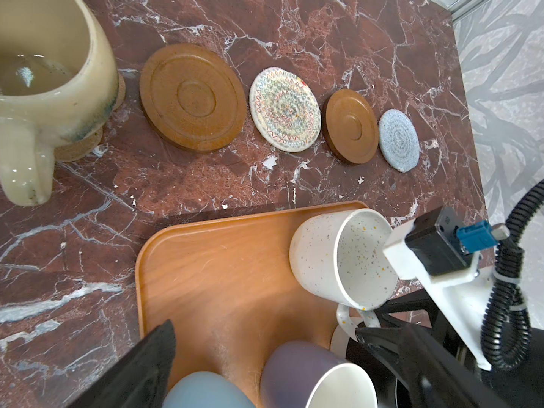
Input: what move, relative to the hand itself, reaches the round wooden coaster seen at (190, 87)
(in inches) Roughly is fine.
Output: Left 4 in; up 2 in; forward 9 in.
Input: How should I move, left or right, to get my gripper in line with the cream-yellow mug seen at (21, 75)?
Output: Left.
Input: Checking alignment with the tray seen at (216, 280): does the arm go left or right?
Output: Left.
Input: Give the end-effector-frame move to the light blue mug seen at (205, 399), all three parts. (in inches) Roughly is fine.
Output: Left 2 in; down 5 in; forward 2 in.
Input: I'd like the distance from the camera to the cream-yellow mug seen at (21, 75). (in inches) Roughly is fine.
Output: Around 8 in.
